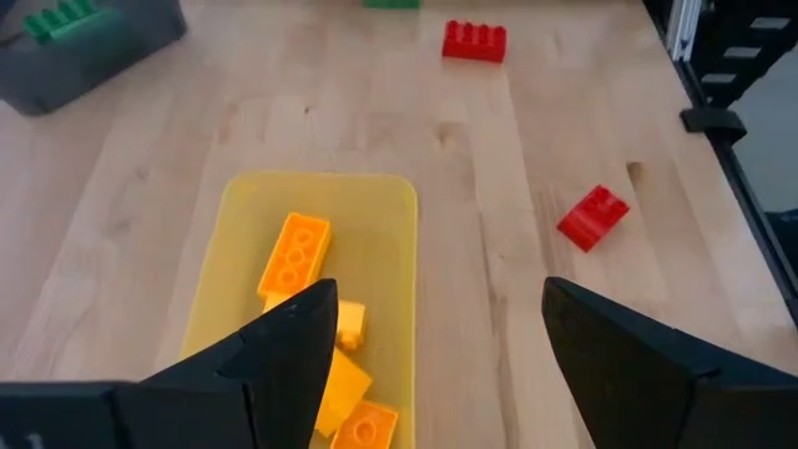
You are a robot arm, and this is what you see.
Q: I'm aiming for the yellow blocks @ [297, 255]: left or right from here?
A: It's left for the yellow blocks @ [297, 255].
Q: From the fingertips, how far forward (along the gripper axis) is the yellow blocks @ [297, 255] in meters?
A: 0.166 m along the approach axis.
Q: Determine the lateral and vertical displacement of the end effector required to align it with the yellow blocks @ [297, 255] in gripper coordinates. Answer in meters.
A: It's 0.085 m left and 0.060 m down in the gripper's frame.
